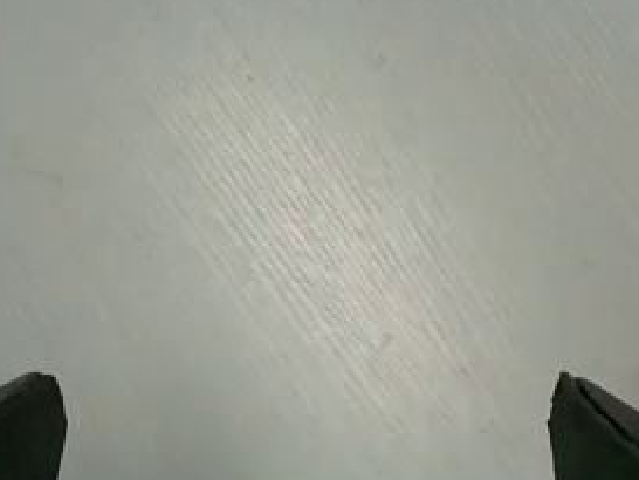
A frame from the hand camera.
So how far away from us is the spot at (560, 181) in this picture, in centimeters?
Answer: The depth is 37.4 cm.
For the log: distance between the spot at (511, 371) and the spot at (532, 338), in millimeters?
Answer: About 16 mm apart.
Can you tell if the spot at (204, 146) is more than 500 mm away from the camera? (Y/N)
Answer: N
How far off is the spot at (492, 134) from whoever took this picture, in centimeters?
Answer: I'd estimate 37.4 cm.
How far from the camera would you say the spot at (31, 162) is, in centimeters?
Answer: Roughly 35.0 cm from the viewpoint.
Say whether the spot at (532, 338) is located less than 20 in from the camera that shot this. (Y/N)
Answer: Y
